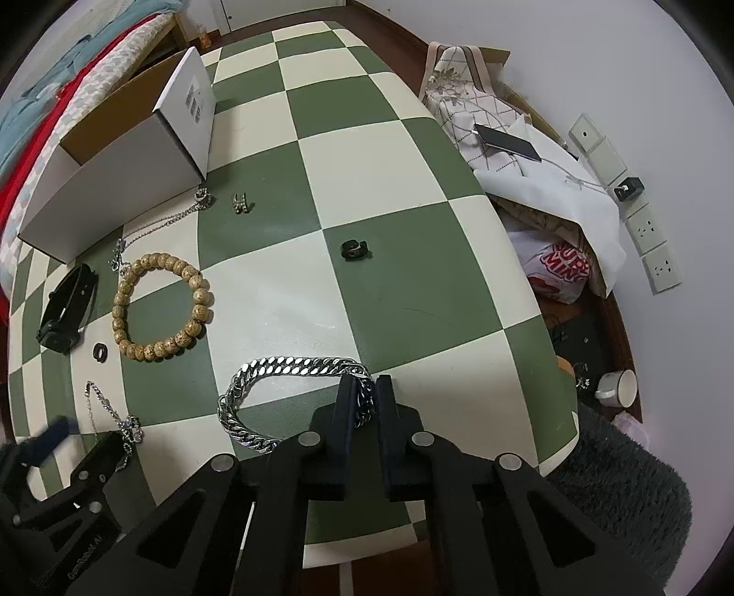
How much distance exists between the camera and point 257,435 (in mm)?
122

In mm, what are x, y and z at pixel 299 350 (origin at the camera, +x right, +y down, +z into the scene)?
(-31, 19, 132)

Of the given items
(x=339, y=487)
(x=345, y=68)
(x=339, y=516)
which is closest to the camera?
(x=339, y=487)

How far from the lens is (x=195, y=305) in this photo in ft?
0.426

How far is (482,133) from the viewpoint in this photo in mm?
455

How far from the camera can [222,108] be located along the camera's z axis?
0.592 feet

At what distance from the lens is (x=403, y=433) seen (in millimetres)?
86

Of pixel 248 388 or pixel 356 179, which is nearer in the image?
pixel 248 388

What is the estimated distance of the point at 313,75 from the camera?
7.41 inches

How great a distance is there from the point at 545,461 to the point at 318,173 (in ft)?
0.705

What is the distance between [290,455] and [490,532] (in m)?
0.062

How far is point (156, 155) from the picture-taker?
0.382 ft

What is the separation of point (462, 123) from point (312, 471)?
640mm

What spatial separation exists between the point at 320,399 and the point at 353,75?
25.9 centimetres

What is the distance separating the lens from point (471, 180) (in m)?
0.157

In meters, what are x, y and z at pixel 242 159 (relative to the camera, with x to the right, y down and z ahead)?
(-0.085, -0.105, 0.162)

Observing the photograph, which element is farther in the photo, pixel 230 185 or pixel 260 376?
pixel 230 185
